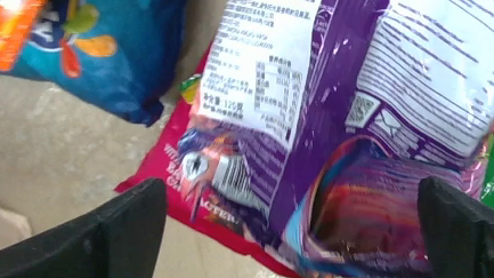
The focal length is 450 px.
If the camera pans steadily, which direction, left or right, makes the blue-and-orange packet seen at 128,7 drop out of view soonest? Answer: Right
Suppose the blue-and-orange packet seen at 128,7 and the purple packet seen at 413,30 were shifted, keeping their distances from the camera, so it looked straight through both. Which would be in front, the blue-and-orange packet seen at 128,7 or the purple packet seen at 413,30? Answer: The purple packet
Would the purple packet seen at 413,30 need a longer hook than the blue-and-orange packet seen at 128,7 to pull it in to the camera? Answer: No
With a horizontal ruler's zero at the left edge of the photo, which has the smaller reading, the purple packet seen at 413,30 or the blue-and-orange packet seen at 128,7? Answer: The blue-and-orange packet
